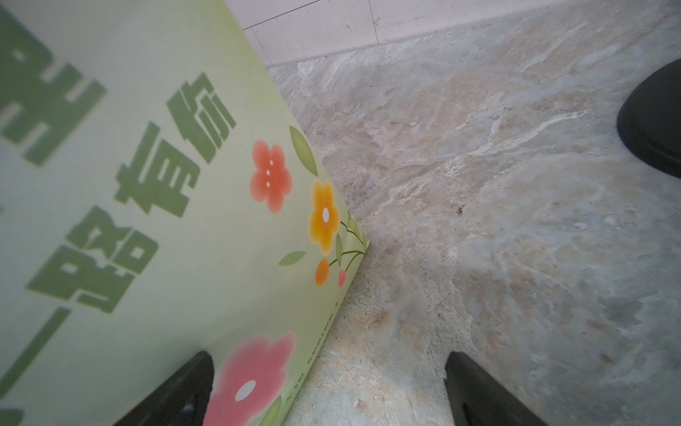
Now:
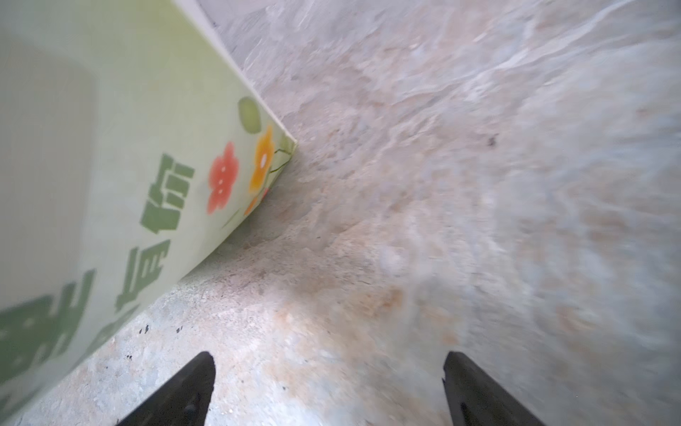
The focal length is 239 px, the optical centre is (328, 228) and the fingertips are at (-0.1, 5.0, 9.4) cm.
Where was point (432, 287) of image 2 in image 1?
[409, 311]
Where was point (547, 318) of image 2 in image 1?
[479, 339]
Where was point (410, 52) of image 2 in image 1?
[410, 128]
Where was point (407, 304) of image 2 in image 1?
[391, 322]
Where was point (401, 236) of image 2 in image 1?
[392, 273]
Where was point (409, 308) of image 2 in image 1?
[393, 324]
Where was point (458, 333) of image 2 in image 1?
[423, 344]
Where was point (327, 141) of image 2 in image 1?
[343, 191]
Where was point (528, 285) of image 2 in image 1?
[471, 315]
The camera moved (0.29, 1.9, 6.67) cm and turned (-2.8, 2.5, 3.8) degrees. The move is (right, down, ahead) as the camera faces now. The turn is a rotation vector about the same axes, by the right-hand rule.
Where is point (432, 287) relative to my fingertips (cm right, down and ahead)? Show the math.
Same point in image 1: (409, 311)
Lens distortion: small
Corrected for the turn = (409, 311) rotated by (2.8, -2.5, -3.8) degrees = (401, 292)
Shift in x = 401 − 432 = -31 px
Pixels from centre = 401 − 328 = 73 px
Depth = (focal length × move right − pixels from centre × move ahead) ÷ shift = (239 × 0.29 − 73 × 6.67) ÷ (-31) = (69.31 − 486.91) ÷ (-31) = -417.6 ÷ (-31) = 13.5 cm
Right of the camera ≈ 5.9 cm
Down from the camera ≈ 3.1 cm
Offset = (right, down, depth) − fingertips = (5.9, 3.1, 13.5) − (-0.1, 5.0, 9.4) = (6.0, -1.9, 4.1) cm
Between the fingers? no
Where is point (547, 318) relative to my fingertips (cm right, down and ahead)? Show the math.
Same point in image 1: (479, 339)
Lens distortion: small
Corrected for the turn = (479, 339) rotated by (2.8, -2.5, -3.8) degrees = (468, 313)
Shift in x = 468 − 547 = -79 px
Pixels from centre = 468 − 328 = 140 px
Depth = (focal length × move right − pixels from centre × move ahead) ÷ shift = (239 × 0.29 − 140 × 6.67) ÷ (-79) = (69.31 − 933.8) ÷ (-79) = -864.49 ÷ (-79) = 10.9 cm
Right of the camera ≈ 10.0 cm
Down from the camera ≈ 3.8 cm
Offset = (right, down, depth) − fingertips = (10.0, 3.8, 10.9) − (-0.1, 5.0, 9.4) = (10.1, -1.2, 1.5) cm
Between the fingers? no
